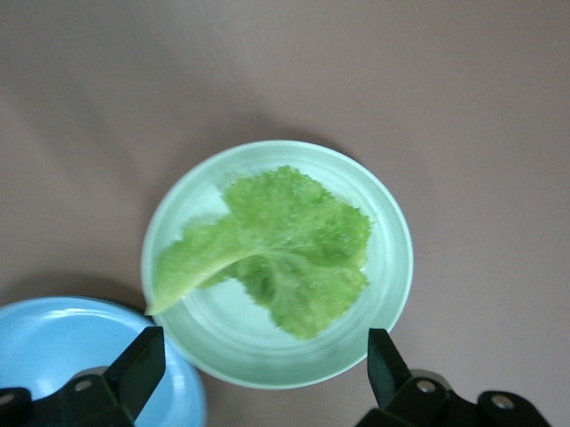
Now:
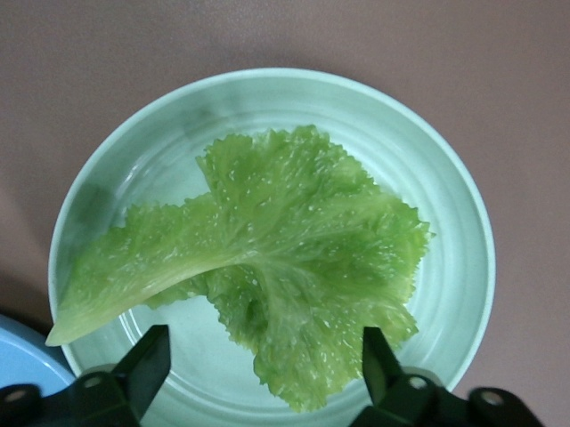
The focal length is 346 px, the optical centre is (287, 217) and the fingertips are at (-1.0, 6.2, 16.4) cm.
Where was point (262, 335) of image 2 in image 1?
[272, 297]
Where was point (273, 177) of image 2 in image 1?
[268, 200]
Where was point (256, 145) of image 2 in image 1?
[255, 182]
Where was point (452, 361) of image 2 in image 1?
[396, 301]
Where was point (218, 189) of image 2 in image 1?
[235, 211]
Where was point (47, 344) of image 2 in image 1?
[146, 314]
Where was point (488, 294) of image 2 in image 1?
[409, 257]
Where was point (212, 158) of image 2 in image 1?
[229, 193]
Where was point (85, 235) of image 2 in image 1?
[161, 249]
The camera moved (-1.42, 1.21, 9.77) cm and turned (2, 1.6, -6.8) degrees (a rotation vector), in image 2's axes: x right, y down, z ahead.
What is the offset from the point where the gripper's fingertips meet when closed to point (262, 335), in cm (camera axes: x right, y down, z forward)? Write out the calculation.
Match in image 1: (272, 297)
Lens distortion: small
Corrected for the turn = (272, 297) rotated by (-2, -1.6, 6.8) degrees = (252, 307)
Disparity in y = 307 - 335 = -28 px
Pixels from centre = 307 - 217 = 90 px
Depth = (focal length · move down - pixels from centre · move ahead) / disparity = (346 · 1.21 - 90 · 9.77) / (-28) = (418.66 - 879.3) / (-28) = -460.64 / (-28) = 16.5 cm
Right of the camera = (x - centre x) · depth / focal length = (262 - 287) · 16.5 / 346 = -1.2 cm
Down from the camera = (y - centre y) · depth / focal length = (335 - 217) · 16.5 / 346 = 5.6 cm
From the fingertips = (right, down, depth) - fingertips = (-1.2, 5.6, 16.5) - (-1.0, 6.2, 16.4) = (-0.2, -0.6, 0.1) cm
If I closed now, would that point be between the fingertips? yes
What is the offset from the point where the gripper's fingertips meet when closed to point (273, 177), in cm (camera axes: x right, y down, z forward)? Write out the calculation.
Match in image 1: (268, 200)
Lens distortion: small
Corrected for the turn = (268, 200) rotated by (-2, -1.6, 6.8) degrees = (260, 209)
Disparity in y = 209 - 177 = 32 px
Pixels from centre = 209 - 217 = -8 px
Depth = (focal length · move down - pixels from centre · move ahead) / disparity = (346 · 1.21 - (-8) · 9.77) / 32 = (418.66 - (-78.16)) / 32 = 496.82 / 32 = 15.5 cm
Right of the camera = (x - centre x) · depth / focal length = (273 - 287) · 15.5 / 346 = -0.6 cm
Down from the camera = (y - centre y) · depth / focal length = (177 - 217) · 15.5 / 346 = -1.8 cm
From the fingertips = (right, down, depth) - fingertips = (-0.6, -1.8, 15.5) - (-1.0, 6.2, 16.4) = (0.4, -8.0, -0.9) cm
If I closed now, would that point be between the fingertips? no
